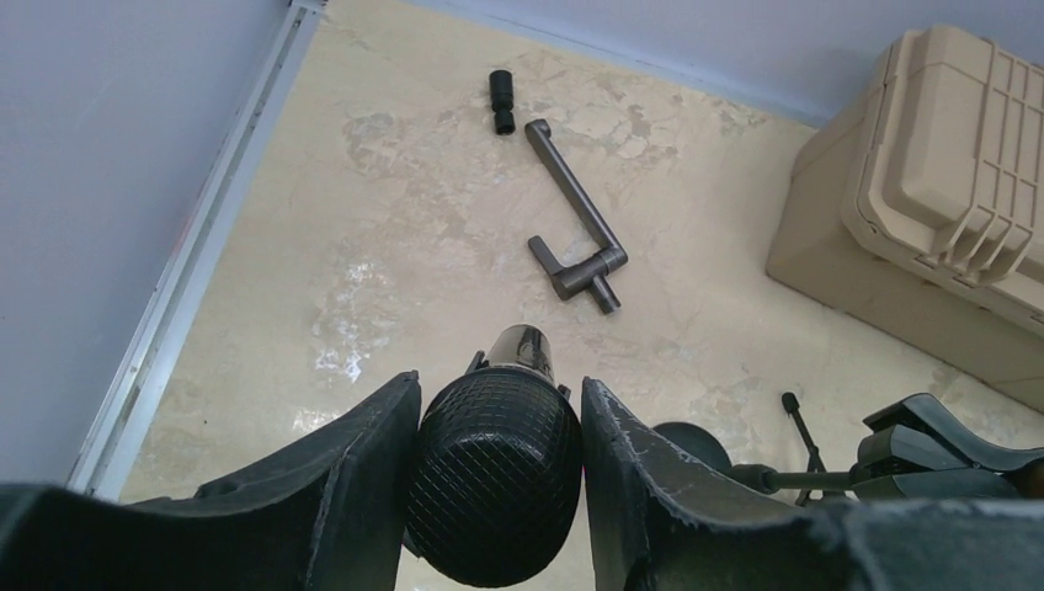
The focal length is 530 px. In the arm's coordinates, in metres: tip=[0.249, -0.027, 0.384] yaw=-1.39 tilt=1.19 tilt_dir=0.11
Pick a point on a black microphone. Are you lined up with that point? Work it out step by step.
Black microphone: pixel (497, 461)
Going straight down, the gripper lands at: (501, 386)
Gap right in the image ≈ -0.004 m
Gap up in the image ≈ -0.021 m
Image right, in the arm's axes = (cos(yaw), sin(yaw)) = (cos(-1.39), sin(-1.39)) = (0.180, -0.984)
Image up, in the arm's axes = (-sin(yaw), cos(yaw)) = (0.984, 0.180)
Move = gap right · image right + gap up · image up = -0.004 · (0.180, -0.984) + (-0.021) · (0.984, 0.180) = (-0.021, 0.000) m
Target = tip + move = (0.249, -0.027) + (-0.021, 0.000) = (0.228, -0.027) m
Distance to move = √((-0.021)² + 0.000²) = 0.021 m
Lined up (within 0.02 m)? 0.021 ≥ 0.02, so no
